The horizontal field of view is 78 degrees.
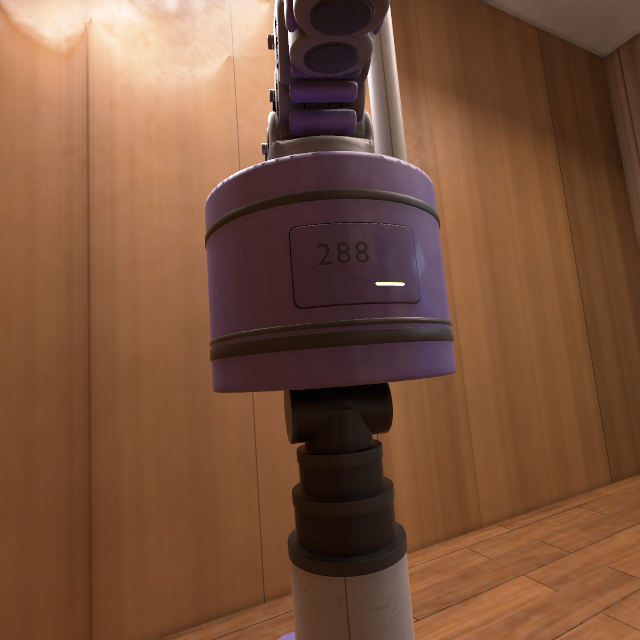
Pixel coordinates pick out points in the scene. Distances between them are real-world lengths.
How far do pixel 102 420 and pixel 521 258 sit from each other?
2.29 metres

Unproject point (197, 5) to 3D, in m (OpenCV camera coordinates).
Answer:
(-0.520, -1.336, 1.680)

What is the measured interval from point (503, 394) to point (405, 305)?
76.74 inches

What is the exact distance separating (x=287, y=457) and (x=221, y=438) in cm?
27.6

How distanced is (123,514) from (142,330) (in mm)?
609

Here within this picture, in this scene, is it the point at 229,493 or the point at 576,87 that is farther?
the point at 576,87

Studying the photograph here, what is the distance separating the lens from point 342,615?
1.525 ft

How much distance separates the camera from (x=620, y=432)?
8.266ft

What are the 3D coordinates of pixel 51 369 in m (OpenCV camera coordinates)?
(-0.861, 0.159, 1.269)

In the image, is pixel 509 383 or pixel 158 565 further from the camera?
pixel 509 383

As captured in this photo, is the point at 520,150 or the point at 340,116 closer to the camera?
the point at 340,116

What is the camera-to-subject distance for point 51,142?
136.5 centimetres

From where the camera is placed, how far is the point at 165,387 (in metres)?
1.41

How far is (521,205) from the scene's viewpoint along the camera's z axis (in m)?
2.42

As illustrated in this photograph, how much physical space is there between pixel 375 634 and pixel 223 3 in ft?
7.30

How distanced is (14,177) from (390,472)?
5.912 feet

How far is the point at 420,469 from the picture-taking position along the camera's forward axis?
1822 mm

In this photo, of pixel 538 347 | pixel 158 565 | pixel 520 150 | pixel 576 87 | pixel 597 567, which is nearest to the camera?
pixel 158 565

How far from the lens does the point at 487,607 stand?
4.318 ft

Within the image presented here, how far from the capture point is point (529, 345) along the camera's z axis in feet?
7.44

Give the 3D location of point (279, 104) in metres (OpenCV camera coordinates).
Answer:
(-0.053, -0.283, 0.519)

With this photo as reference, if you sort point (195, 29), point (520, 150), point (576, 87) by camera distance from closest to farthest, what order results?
point (195, 29) < point (520, 150) < point (576, 87)

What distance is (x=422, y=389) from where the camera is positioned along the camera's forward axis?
1.89 meters
